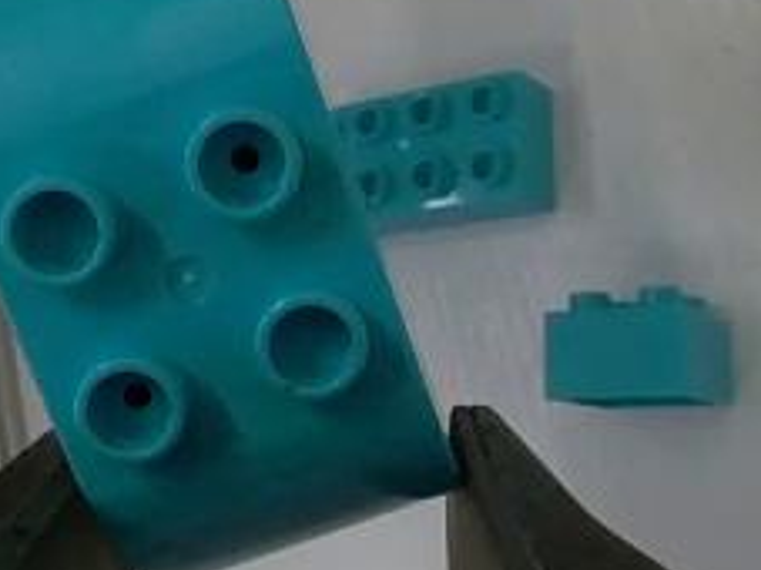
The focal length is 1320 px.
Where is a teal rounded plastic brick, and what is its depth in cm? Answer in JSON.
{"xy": [145, 162], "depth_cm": 10.8}
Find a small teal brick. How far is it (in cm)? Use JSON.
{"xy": [457, 152], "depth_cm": 31.8}
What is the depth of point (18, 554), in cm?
9.8
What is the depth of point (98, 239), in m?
0.106
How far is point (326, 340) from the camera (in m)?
0.111
